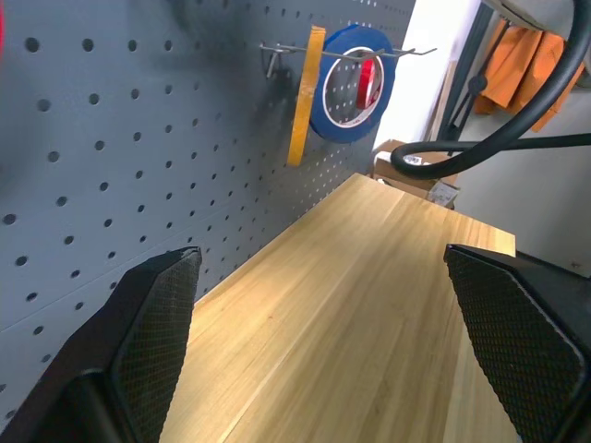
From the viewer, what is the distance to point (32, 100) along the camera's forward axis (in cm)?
16.7

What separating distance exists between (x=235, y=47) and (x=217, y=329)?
233mm

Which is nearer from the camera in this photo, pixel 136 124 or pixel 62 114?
pixel 62 114

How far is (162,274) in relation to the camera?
0.077 metres

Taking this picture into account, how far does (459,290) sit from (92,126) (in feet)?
0.652

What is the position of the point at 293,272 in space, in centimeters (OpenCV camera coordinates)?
(-0.3, 5.4, 39.9)

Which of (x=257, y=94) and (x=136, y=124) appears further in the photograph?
(x=257, y=94)

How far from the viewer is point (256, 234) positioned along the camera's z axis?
1.402 ft

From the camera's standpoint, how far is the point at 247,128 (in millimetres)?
327

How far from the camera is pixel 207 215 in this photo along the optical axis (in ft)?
1.096

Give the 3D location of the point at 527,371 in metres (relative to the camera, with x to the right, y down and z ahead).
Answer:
(0.045, 0.029, 0.070)

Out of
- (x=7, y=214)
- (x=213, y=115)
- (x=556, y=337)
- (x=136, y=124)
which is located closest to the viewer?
(x=556, y=337)

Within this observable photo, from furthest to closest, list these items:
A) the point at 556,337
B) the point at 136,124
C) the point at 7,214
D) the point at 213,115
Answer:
the point at 213,115 → the point at 136,124 → the point at 7,214 → the point at 556,337

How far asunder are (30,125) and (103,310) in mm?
150

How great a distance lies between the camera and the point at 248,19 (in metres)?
0.266

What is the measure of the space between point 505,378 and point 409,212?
50.2 centimetres

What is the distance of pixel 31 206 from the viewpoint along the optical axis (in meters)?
0.188

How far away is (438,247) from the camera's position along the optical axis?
1.620 feet

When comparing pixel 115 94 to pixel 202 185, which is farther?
pixel 202 185

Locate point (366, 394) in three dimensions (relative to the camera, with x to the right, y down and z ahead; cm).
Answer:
(5.8, 14.2, 29.8)

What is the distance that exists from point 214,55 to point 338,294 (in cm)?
25.6

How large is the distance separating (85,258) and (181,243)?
93 mm

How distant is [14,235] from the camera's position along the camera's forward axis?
187 mm
